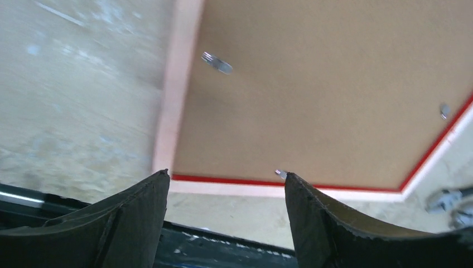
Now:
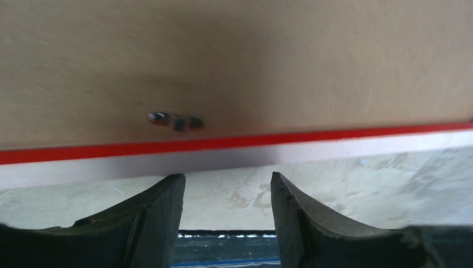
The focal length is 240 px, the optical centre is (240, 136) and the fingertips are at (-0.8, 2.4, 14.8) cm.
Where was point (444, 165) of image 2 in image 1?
[388, 216]
